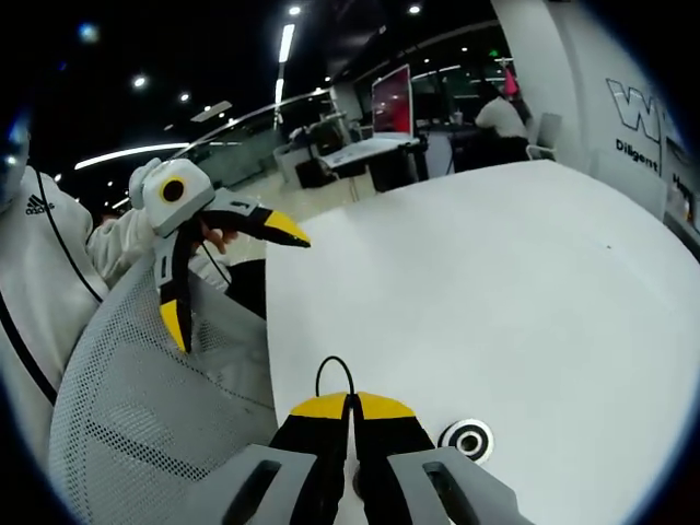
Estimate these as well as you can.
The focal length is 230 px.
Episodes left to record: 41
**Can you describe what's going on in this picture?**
A gripper with yellow-tipped black fingers is held over a white table, near a small round black and silver object. At the left, someone in a white Adidas top is by a mesh-backed chair, with a second similar gripper beside them. Desks, a screen and another person can be seen in the dimly lit room behind.

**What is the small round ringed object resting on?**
A smooth white tabletop

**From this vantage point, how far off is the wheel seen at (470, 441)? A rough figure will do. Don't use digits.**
Twelve centimetres.

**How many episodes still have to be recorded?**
41 episodes

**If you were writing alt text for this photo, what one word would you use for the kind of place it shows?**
Office

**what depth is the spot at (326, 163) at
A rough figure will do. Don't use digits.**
Sixty-one centimetres.

